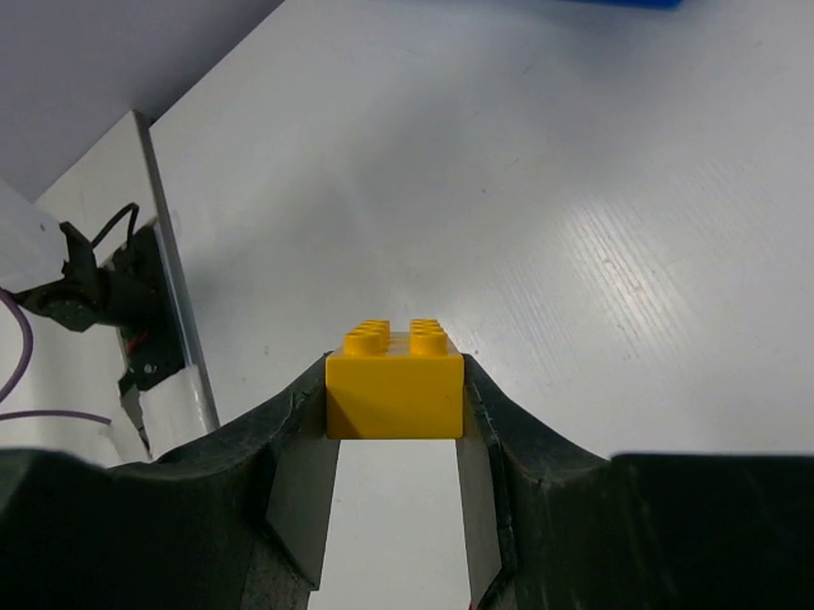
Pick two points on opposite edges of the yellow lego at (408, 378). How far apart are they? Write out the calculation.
True size ≈ 3.2 cm
Endpoints: (326, 380), (462, 378)
Size in the image = √((462 − 326)² + (380 − 378)²) = 136 px
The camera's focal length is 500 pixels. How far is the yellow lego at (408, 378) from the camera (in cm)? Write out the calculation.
Distance from the camera = focal length × true size / size in the image = 500 × 3.2 / 136 = 11.8 cm
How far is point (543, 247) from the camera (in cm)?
39.4
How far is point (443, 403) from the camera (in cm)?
11.9
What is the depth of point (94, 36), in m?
0.592
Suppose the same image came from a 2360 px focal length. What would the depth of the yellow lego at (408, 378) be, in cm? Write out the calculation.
Distance from the camera = focal length × true size / size in the image = 2360 × 3.2 / 136 = 55.5 cm
